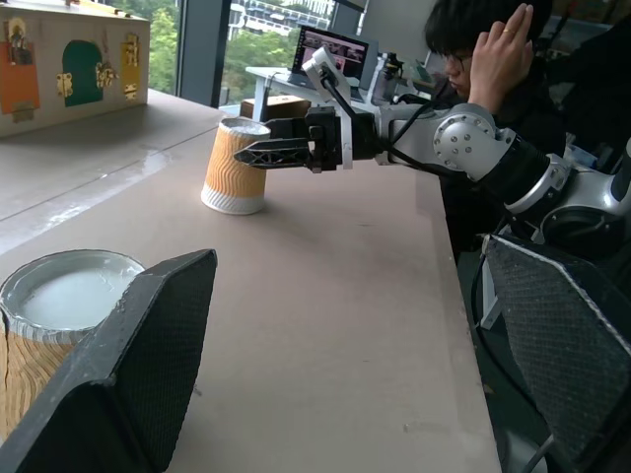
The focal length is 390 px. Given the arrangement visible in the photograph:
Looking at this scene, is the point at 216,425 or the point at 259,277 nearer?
the point at 216,425

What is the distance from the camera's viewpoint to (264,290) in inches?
12.41

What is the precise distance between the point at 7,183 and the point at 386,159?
364 millimetres

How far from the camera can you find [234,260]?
0.34 m

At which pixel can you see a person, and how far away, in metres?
(492,59), 0.736 metres

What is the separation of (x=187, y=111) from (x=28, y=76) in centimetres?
27.3

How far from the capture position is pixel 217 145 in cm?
37.7

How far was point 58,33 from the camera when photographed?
1.462ft

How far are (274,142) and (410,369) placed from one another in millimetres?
231

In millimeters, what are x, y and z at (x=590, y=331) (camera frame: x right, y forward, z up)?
(45, 64, -15)

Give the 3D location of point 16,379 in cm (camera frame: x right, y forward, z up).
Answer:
(-11.1, 14.0, -5.2)

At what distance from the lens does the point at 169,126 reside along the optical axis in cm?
58.7

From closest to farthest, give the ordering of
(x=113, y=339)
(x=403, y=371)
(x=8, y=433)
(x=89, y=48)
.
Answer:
(x=113, y=339) < (x=8, y=433) < (x=403, y=371) < (x=89, y=48)

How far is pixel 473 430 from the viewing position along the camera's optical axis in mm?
240

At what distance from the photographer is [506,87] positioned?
747 millimetres

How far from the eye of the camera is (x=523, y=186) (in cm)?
36.0

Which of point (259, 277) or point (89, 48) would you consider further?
point (89, 48)
